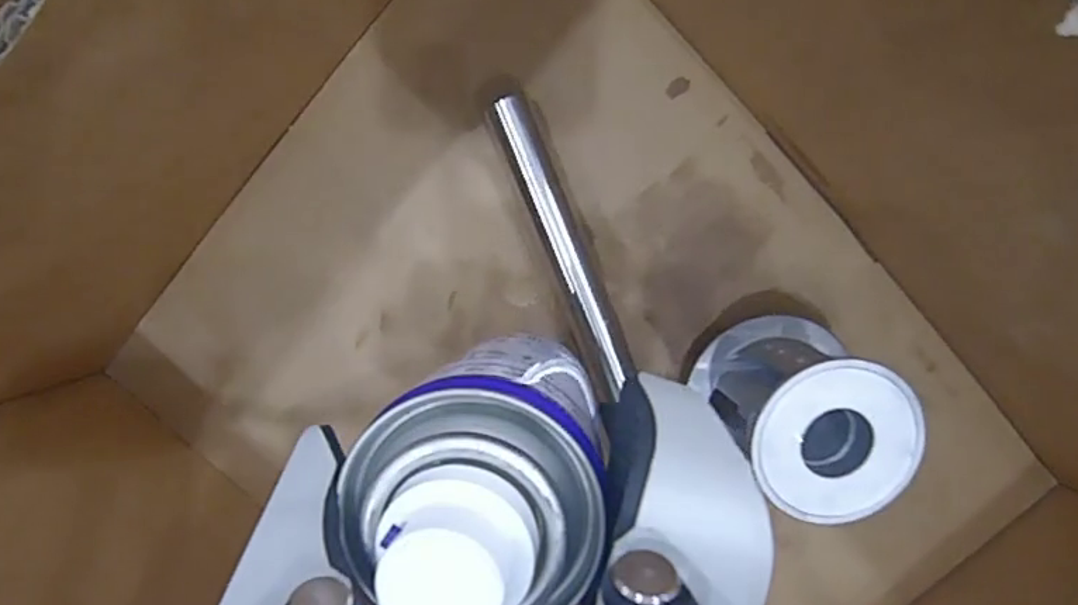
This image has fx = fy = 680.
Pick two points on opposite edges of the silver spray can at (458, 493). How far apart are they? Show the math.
Physical size ≈ 4.1 cm
Edge pixels: (338, 499), (602, 486)
Apparent size = √((602 - 338)² + (499 - 486)²) = 264 px
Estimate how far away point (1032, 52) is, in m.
0.103
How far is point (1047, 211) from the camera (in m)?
0.132
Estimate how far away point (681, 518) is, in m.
0.096
